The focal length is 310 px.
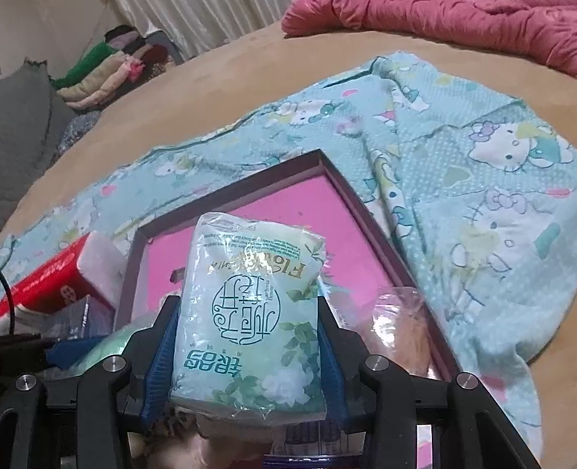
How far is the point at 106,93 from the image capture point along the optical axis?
150.5cm

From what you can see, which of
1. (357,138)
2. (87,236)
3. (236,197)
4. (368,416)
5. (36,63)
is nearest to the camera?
(368,416)

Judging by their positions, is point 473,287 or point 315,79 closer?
point 473,287

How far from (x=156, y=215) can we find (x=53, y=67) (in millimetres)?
2550

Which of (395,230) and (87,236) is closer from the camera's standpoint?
(395,230)

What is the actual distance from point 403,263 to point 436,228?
0.044 meters

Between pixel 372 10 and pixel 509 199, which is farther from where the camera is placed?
pixel 372 10

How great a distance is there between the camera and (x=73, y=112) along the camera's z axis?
1.453 meters

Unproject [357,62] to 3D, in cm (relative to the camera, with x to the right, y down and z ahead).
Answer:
(15.4, -35.3, 56.8)

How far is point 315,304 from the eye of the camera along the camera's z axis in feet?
0.361

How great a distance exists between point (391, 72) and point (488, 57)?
8.65 inches

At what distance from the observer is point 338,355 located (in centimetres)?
8.6

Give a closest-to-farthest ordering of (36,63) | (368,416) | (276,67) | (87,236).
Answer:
(368,416) < (87,236) < (276,67) < (36,63)

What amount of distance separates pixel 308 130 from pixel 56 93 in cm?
183.7

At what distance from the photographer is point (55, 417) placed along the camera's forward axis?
0.178 ft

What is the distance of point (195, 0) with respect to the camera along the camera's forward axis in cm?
201.0

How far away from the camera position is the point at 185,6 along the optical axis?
2.023 m

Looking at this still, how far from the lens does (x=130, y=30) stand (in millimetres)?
1986

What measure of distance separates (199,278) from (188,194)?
336mm

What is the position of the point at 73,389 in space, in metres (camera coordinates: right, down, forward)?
(-0.055, 0.043, 0.060)

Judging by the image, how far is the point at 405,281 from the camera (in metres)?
0.189

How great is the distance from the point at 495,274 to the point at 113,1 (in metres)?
3.053

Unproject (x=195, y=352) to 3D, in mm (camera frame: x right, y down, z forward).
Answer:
(-29, 38, 92)
